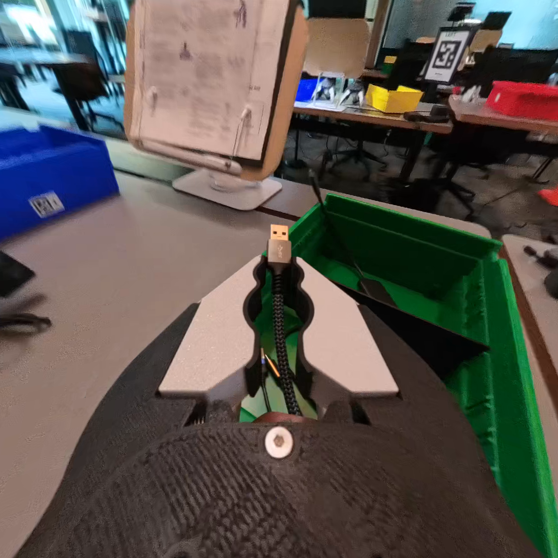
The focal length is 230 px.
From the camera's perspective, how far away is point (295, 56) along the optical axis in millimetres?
331

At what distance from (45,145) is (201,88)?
1.347 ft

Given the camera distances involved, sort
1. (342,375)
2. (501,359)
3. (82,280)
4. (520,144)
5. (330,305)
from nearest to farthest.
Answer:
(342,375)
(330,305)
(501,359)
(82,280)
(520,144)

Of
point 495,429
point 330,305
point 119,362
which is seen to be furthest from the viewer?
point 119,362

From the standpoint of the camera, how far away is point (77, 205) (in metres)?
0.452

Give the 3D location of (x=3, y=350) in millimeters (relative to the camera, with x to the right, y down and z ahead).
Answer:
(-294, 76, 250)

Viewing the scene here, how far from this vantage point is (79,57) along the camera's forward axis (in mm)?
2616

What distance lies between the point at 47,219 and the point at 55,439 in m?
0.398

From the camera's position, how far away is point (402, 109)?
1365mm

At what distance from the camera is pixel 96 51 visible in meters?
2.986

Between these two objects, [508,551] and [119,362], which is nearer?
[508,551]

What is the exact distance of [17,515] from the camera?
6.54 inches

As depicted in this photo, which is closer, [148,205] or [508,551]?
[508,551]

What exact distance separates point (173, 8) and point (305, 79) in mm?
1448

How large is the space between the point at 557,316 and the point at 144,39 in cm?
78.5

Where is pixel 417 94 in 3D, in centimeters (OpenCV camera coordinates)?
(77.5, -103.5, 131.2)

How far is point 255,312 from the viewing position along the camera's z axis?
0.106 meters

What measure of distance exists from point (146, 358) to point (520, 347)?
0.779 feet

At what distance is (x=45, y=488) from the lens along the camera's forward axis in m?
0.177

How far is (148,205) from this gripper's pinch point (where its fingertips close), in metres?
0.446

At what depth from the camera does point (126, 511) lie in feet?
0.134

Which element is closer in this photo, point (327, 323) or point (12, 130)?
point (327, 323)

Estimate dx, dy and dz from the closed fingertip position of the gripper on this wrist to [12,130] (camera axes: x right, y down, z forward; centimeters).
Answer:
(-53.7, -28.4, 31.8)

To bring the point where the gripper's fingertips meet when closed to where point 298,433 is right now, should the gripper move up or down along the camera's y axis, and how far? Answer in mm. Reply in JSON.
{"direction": "down", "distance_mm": 48}

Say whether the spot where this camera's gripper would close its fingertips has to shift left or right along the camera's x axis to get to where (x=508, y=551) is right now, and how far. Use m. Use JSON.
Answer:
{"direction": "right", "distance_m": 0.039}

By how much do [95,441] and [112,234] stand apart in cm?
44.5

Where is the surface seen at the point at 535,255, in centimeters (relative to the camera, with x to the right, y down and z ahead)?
(46.0, -4.3, 42.1)
